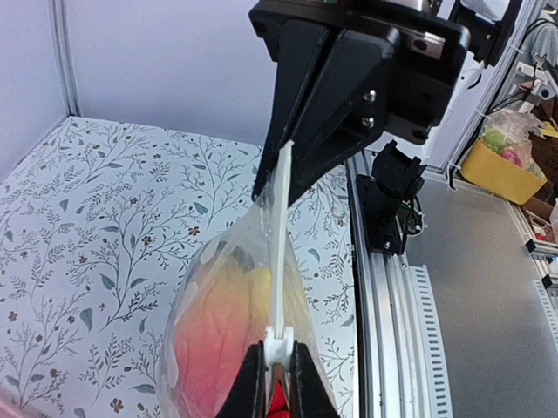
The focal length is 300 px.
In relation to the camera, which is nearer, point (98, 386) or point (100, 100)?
point (98, 386)

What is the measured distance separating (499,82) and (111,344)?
85.6cm

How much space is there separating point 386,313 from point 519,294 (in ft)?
1.14

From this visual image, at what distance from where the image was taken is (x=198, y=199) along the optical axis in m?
0.50

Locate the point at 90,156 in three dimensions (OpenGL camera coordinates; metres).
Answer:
(-0.383, 0.100, -0.525)

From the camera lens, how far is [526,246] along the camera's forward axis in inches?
22.35

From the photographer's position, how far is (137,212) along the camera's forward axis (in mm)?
454

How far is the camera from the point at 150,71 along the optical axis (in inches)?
23.28

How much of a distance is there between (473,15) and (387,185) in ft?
0.99

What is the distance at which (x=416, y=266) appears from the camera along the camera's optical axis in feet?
1.56

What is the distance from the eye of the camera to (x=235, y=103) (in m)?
0.64

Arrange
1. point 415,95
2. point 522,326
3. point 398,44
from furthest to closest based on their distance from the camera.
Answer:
point 522,326, point 415,95, point 398,44

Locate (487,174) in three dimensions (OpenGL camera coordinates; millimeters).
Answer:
(566, 82, -655)

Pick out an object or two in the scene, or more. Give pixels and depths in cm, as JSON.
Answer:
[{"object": "zipper", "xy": [283, 349], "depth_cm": 8.6}]

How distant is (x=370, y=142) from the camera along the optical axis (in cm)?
14.5

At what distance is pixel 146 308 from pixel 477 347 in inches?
19.90

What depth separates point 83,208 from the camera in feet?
1.42
